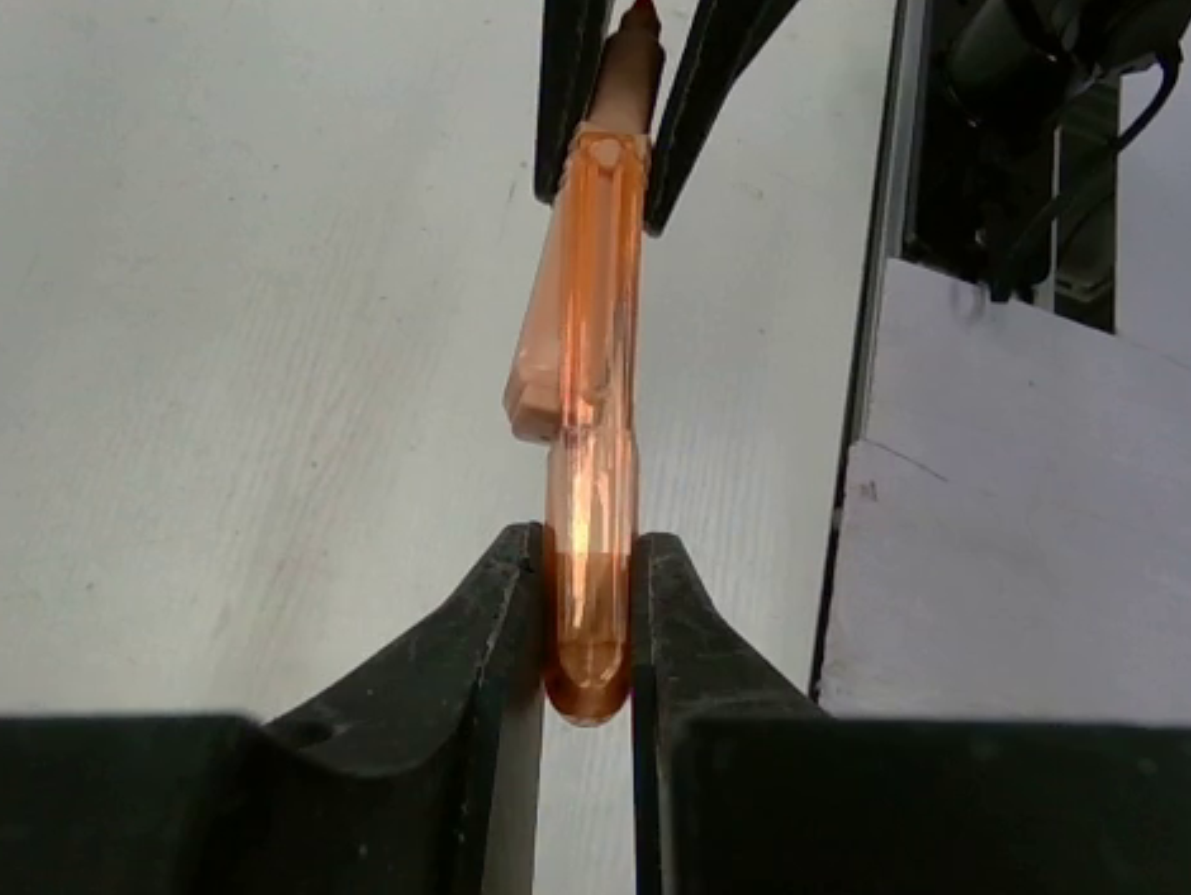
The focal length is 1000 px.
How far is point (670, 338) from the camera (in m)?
0.408
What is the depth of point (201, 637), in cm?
33.1
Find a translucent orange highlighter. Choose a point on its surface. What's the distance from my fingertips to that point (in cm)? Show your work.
Where the fingertips would meet: at (596, 555), depth ≈ 14.9 cm
Translucent orange highlighter: at (568, 394), depth ≈ 13.6 cm
Ahead = object depth - fingertip depth = 13.6 - 14.9 = -1.3 cm
Right of the fingertips ≈ -0.3 cm
Down from the fingertips ≈ -2.3 cm
Total distance = √(ahead² + right² + down²) = √((-1.3)² + (-0.3)² + (-2.3)²) = 2.7 cm
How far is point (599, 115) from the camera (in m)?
0.153
